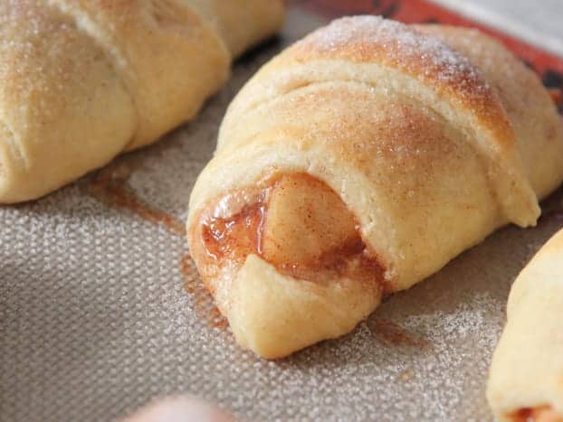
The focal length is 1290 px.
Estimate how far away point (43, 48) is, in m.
0.290
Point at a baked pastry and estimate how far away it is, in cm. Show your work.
Location: (367, 173)
Opposite edges: (204, 279), (527, 68)
Span in the image = sqrt((527 - 204)^2 + (279 - 68)^2) = 386 px
Real span ≈ 8.1 cm
Depth = focal length * real span / span in the image = 1290 * 8.1 / 386 = 27.1 cm
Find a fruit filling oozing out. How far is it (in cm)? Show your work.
Location: (294, 233)
Opposite edges: (204, 219), (374, 255)
Span in the image = sqrt((374 - 204)^2 + (255 - 219)^2) = 174 px
Real span ≈ 3.5 cm
Depth = focal length * real span / span in the image = 1290 * 3.5 / 174 = 25.9 cm
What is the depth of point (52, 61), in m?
0.290
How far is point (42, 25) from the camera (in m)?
0.293
